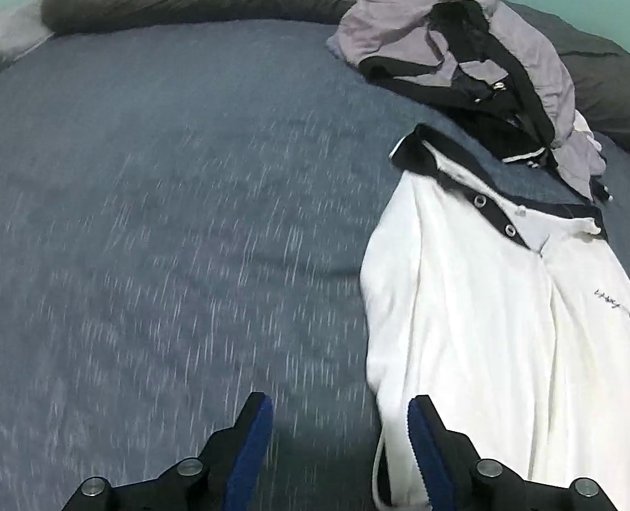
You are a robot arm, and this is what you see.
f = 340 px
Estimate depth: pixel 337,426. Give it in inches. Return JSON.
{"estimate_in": 7.0}

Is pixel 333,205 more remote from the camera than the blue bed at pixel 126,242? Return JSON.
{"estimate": true}

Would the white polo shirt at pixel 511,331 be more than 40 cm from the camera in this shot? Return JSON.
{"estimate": false}

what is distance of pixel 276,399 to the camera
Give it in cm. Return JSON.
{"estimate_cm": 18.2}

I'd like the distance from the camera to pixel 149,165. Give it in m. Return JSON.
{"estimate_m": 0.287}

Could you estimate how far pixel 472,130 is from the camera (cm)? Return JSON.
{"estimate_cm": 42.8}

